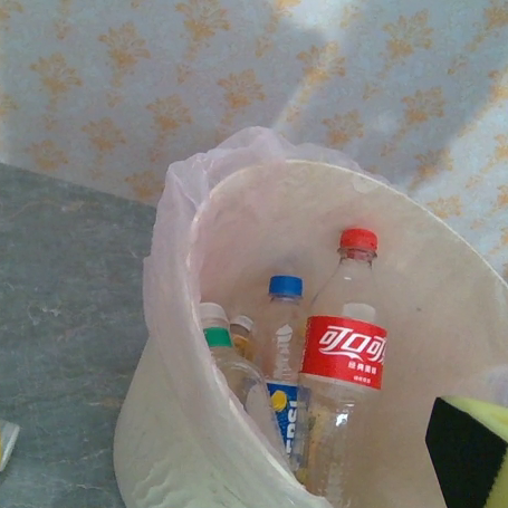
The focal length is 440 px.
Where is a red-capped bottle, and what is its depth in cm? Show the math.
Position in the image: (346, 335)
Edge pixels: (303, 365), (380, 376)
Span in pixels = √((380 - 303)² + (376 - 365)²) = 78 px
Physical span ≈ 5.6 cm
Depth = focal length × physical span / span in pixels = 440 × 5.6 / 78 = 31.6 cm
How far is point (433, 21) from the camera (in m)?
0.459
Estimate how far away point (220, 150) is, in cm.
25.4
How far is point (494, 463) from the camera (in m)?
0.072
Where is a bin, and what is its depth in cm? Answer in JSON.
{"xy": [257, 207], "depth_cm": 32.6}
